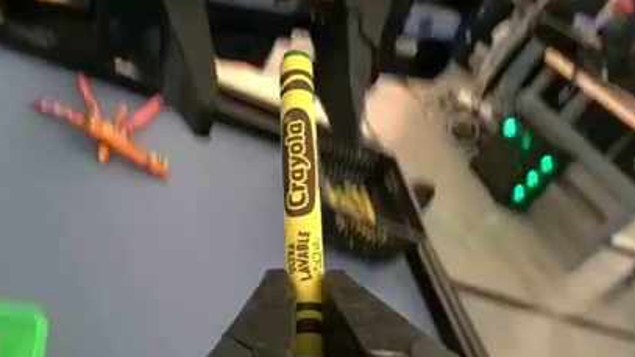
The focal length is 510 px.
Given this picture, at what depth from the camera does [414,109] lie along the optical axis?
4.08m

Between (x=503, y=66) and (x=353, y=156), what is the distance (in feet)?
12.15

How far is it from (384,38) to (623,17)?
4.19m

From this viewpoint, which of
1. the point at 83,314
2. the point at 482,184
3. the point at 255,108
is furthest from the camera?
the point at 482,184

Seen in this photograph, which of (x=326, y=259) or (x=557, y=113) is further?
(x=557, y=113)

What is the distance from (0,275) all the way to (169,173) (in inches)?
7.12

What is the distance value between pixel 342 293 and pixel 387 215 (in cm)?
45.3

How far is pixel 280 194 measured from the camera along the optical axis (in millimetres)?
509

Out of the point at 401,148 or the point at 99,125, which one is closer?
the point at 99,125

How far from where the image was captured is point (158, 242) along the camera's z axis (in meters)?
0.37

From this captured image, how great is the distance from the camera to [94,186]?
0.38 m

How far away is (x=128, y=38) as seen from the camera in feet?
0.57

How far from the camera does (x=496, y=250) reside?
2.77 meters

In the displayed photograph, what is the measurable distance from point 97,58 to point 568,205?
344.7cm

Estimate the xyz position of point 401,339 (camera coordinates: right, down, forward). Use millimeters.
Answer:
(12, 23, 74)

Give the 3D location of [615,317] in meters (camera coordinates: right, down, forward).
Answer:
(1.569, 0.743, 2.830)

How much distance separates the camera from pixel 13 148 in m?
0.36

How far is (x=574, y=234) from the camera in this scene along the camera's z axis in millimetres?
3365

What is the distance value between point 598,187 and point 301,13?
346.4 centimetres

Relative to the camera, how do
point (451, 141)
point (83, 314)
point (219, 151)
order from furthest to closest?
1. point (451, 141)
2. point (219, 151)
3. point (83, 314)

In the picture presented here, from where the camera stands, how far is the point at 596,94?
131.14 inches

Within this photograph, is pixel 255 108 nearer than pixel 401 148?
Yes

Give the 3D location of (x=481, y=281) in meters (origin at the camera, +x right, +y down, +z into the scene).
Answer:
(0.745, 0.477, 2.403)
